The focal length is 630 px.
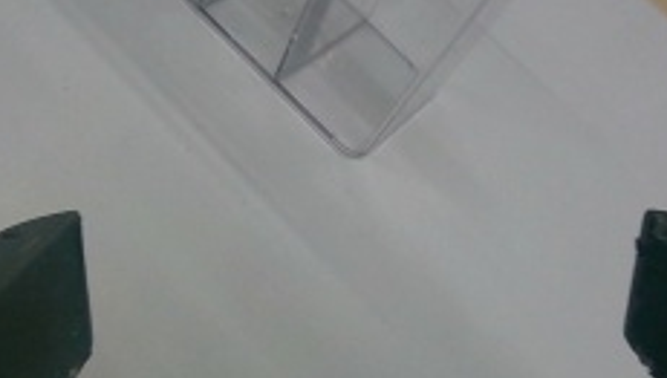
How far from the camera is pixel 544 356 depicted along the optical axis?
218 mm

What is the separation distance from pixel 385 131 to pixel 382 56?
3.7 cm

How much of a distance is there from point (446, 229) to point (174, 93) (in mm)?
108

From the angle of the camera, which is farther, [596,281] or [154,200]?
[596,281]

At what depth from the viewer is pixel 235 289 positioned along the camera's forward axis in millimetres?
191

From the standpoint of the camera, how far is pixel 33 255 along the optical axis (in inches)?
3.01

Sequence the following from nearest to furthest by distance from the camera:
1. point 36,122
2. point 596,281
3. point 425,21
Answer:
point 425,21 < point 36,122 < point 596,281

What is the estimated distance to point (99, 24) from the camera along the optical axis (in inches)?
8.64

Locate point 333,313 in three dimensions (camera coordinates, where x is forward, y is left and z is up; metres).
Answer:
(0.199, 0.000, -0.039)

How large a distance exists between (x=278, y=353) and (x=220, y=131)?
0.257ft

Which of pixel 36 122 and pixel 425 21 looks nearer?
pixel 425 21

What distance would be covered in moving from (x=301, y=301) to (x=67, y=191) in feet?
0.261

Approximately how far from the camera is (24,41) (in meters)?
0.206

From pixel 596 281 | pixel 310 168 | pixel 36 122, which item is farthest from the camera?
pixel 596 281

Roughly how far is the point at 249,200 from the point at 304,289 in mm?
35

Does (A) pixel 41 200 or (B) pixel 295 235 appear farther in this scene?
(B) pixel 295 235

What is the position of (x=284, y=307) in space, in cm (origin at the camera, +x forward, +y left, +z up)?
(19.4, 1.6, -3.7)

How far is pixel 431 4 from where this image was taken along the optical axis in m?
0.167

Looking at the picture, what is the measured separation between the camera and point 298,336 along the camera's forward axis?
19.2 centimetres

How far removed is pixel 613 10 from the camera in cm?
32.7

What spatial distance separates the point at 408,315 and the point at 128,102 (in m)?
0.118

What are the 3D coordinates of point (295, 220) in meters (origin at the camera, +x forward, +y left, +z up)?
(0.209, 0.013, -0.011)

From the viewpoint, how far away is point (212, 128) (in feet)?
0.705
